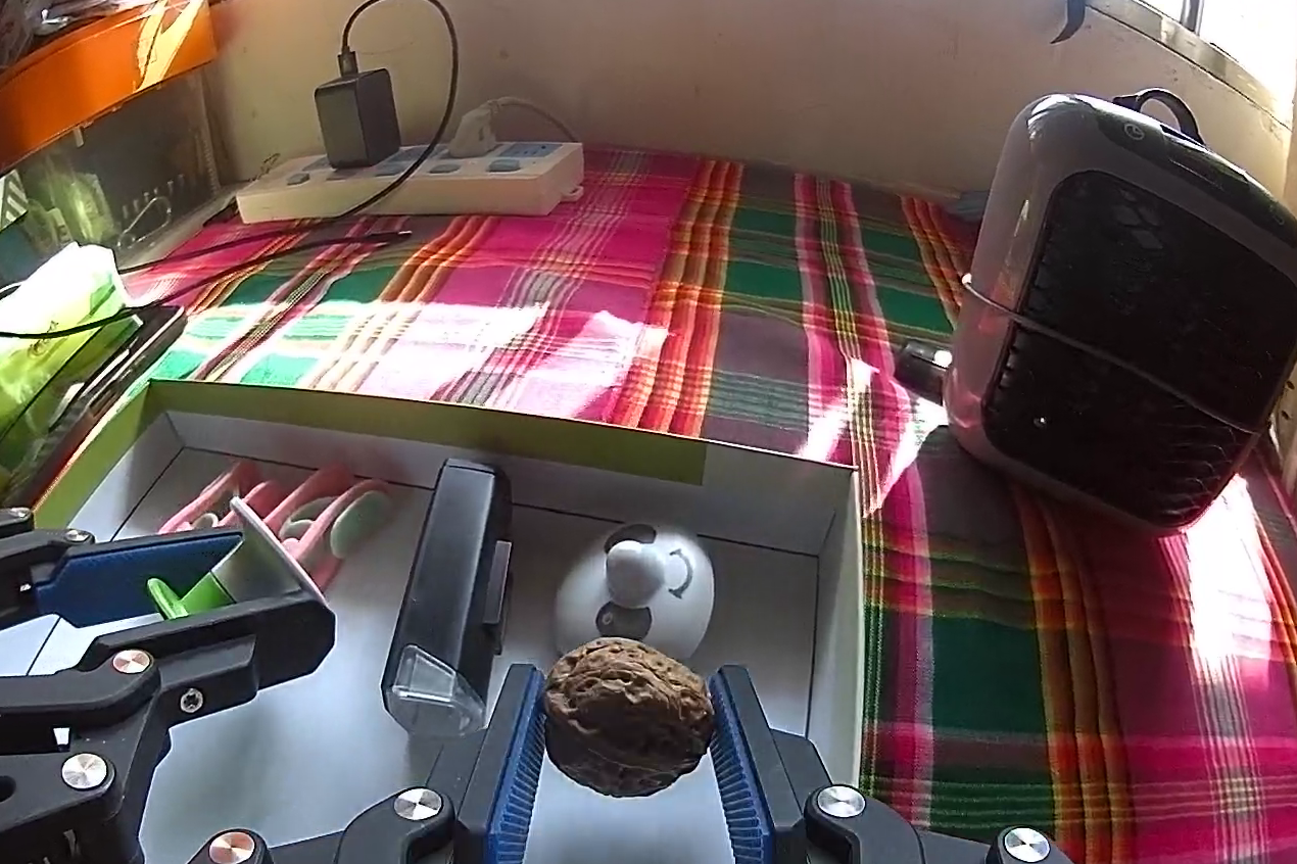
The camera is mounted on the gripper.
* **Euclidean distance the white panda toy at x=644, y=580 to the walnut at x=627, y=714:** 42 millimetres.
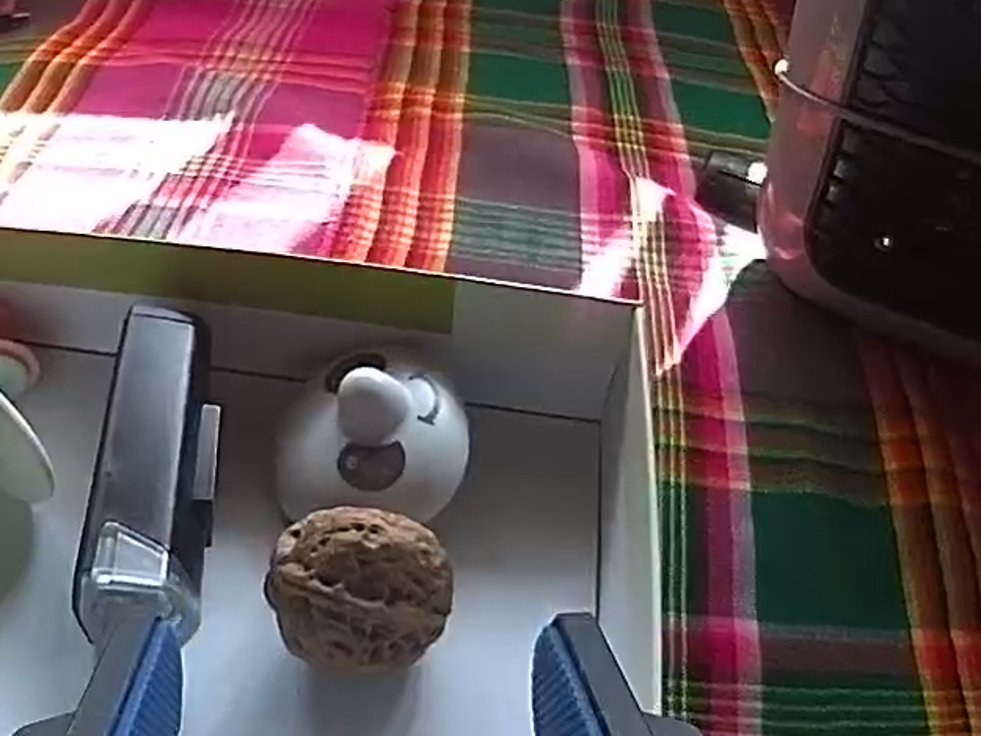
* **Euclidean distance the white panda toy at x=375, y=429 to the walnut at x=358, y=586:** 36 millimetres.
